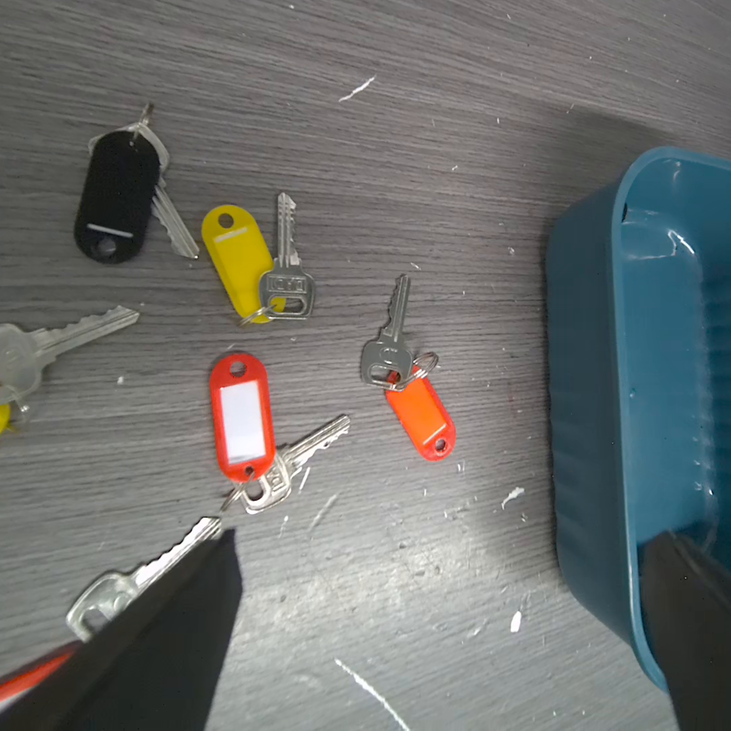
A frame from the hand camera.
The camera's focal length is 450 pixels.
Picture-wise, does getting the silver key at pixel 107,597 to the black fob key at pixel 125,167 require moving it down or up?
Up.
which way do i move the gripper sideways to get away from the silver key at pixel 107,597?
Right.
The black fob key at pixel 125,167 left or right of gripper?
Left.
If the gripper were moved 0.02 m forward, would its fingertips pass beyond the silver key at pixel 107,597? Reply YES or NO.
NO.
